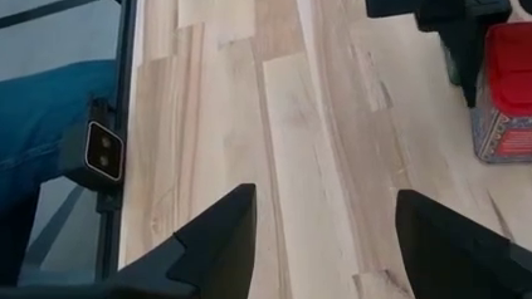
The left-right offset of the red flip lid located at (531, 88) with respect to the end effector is 12.7 centimetres right.
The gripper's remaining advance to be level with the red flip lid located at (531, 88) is 13.0 centimetres.
